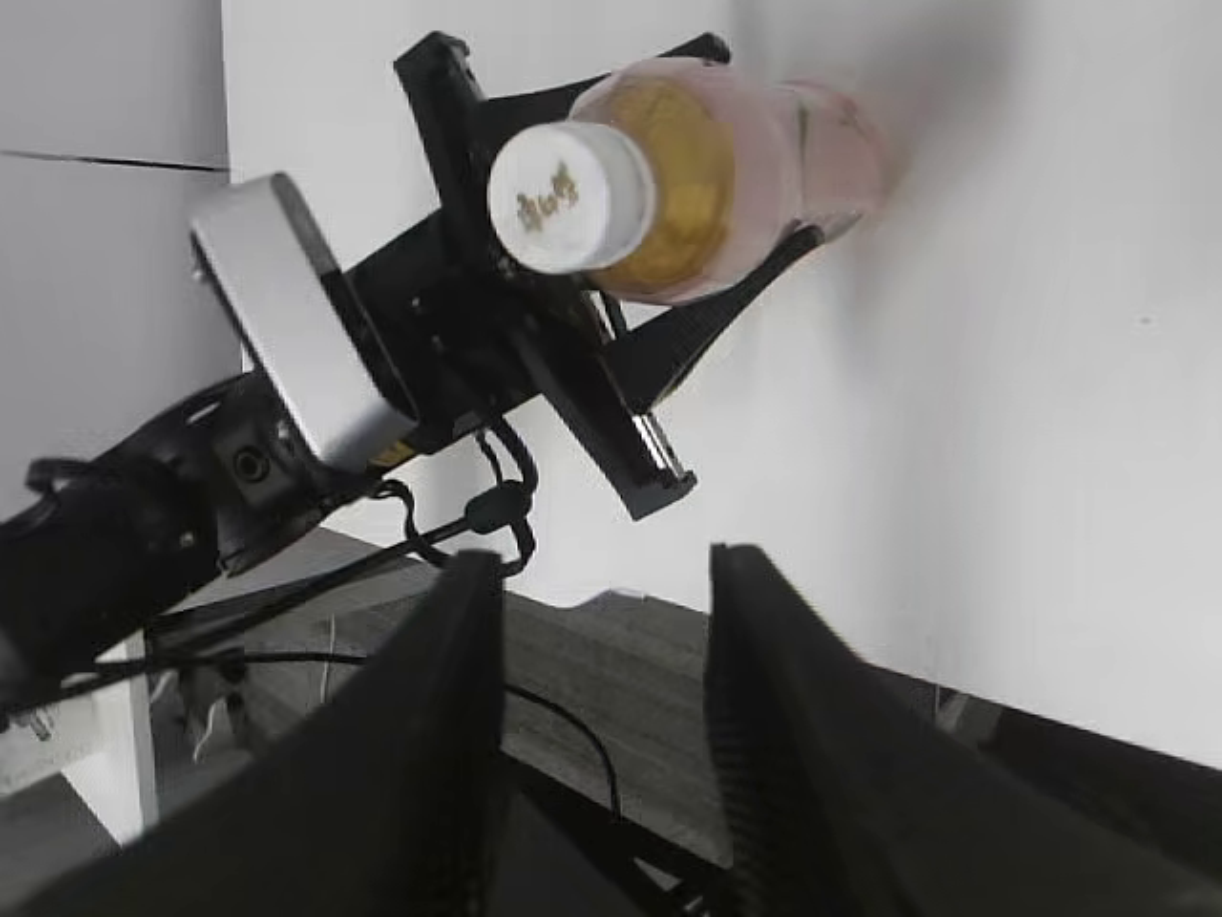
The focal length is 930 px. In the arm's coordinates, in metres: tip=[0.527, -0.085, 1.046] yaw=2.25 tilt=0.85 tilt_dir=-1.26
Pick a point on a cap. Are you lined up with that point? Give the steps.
Cap: at (558, 197)
Where the gripper would land if it went straight down: (1202, 412)
Error right in the picture: about -0.068 m
Error up in the picture: about 0.060 m
Picture right, in the arm's axes = (cos(yaw), sin(yaw)) = (cos(2.25), sin(2.25)) = (-0.628, 0.778)
Picture up, in the arm's axes = (-sin(yaw), cos(yaw)) = (-0.778, -0.628)
Move = error right * picture right + error up * picture up = -0.068 * (-0.628, 0.778) + 0.060 * (-0.778, -0.628) = (-0.004, -0.091) m
Goal = tip + move = (0.527, -0.085) + (-0.004, -0.091) = (0.523, -0.176) m
Length of the move = sqrt((-0.004)^2 + (-0.091)^2) = 0.091 m
Lined up (within 0.02 m)? 0.091 >= 0.02, so no
